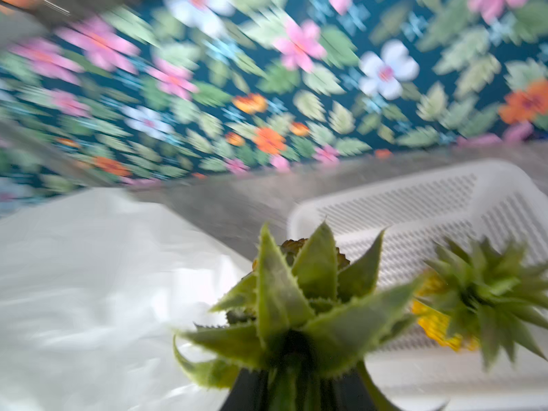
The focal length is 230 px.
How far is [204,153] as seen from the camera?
1.928 feet

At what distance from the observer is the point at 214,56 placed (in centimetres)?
36.6

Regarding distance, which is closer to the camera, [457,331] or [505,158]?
[457,331]

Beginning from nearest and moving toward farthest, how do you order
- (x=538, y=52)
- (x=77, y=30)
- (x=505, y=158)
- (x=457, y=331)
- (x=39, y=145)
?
1. (x=457, y=331)
2. (x=538, y=52)
3. (x=77, y=30)
4. (x=505, y=158)
5. (x=39, y=145)

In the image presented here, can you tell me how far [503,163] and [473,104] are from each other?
12.3cm

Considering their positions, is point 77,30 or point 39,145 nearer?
point 77,30

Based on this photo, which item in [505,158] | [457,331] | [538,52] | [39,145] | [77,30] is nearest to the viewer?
[457,331]

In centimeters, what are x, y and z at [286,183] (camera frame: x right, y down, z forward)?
(3.3, -5.1, 55.6)

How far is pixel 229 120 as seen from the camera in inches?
18.95

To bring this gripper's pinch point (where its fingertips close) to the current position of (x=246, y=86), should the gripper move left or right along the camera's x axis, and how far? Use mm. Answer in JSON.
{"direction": "left", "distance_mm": 55}

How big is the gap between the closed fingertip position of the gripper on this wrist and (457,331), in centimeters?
20.3

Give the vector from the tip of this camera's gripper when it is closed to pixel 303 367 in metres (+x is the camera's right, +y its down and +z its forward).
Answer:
(0.001, -0.004, -0.028)

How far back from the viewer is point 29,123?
583mm

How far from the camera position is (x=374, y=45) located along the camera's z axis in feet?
1.03

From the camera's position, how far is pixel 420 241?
1.266 feet

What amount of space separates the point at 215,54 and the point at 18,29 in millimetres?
258

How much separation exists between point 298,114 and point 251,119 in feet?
0.32

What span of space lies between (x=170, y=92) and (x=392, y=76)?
391 millimetres

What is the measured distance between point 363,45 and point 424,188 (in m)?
0.22

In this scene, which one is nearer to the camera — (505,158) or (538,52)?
(538,52)

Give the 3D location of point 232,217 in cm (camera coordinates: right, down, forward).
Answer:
(-9.8, 2.6, 56.9)

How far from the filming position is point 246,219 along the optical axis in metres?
0.55

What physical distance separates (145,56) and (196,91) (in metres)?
0.09

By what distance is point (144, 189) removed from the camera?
0.73m

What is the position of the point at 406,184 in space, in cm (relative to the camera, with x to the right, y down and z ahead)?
(20.6, -3.1, 34.2)

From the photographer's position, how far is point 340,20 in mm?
295

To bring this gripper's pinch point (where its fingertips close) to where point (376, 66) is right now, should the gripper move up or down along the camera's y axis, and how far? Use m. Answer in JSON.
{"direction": "up", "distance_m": 0.248}
